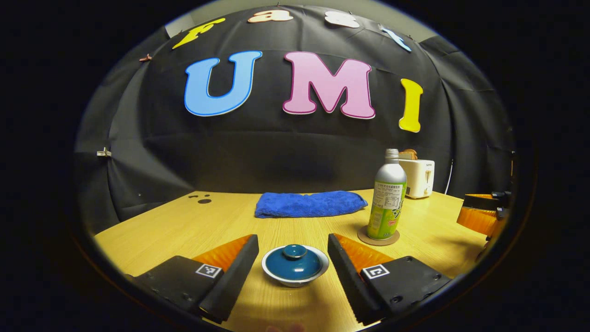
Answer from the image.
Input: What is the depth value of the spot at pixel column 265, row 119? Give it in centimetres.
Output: 49.7
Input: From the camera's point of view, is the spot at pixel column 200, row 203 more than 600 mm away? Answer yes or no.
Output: no
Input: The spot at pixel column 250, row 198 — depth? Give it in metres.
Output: 0.531
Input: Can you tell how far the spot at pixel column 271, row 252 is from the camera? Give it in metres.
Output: 0.144
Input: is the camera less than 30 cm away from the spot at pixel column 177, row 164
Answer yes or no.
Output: no
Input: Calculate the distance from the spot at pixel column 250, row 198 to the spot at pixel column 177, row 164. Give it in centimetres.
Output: 39.4
